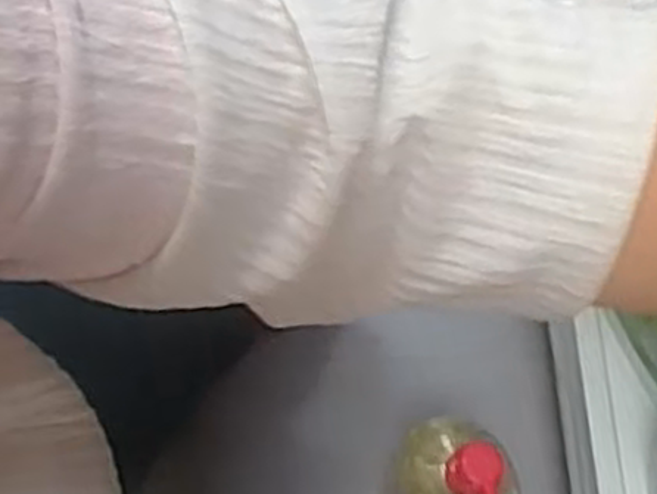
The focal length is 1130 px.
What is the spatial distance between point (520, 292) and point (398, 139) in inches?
2.40

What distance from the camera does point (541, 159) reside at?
0.302m

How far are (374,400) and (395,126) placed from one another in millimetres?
673

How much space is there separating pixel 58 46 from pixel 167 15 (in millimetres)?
29

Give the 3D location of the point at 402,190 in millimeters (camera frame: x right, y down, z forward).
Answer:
(20, -15, 306)

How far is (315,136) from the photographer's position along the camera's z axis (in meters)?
0.290

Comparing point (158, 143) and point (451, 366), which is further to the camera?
point (451, 366)

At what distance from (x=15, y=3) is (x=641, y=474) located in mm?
619

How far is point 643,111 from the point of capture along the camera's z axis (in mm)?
295

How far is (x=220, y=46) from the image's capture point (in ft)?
0.876

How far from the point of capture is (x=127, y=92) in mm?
258

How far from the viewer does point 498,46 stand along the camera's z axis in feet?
0.981

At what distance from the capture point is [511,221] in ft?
1.010

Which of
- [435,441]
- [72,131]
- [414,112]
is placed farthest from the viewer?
[435,441]

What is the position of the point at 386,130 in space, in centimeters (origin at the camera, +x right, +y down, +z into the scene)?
(1.5, -3.0, 29.5)

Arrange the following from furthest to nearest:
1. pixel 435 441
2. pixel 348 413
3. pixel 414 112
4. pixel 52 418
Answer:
pixel 348 413
pixel 435 441
pixel 52 418
pixel 414 112

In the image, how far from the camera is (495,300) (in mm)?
328

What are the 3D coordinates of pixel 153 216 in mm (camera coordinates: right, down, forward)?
(-44, -8, 284)

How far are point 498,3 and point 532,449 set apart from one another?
0.697 meters

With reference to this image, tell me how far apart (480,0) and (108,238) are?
116 mm

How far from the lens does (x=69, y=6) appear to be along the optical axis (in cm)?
24.7

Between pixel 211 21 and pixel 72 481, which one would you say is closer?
pixel 211 21

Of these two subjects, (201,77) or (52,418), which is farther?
(52,418)
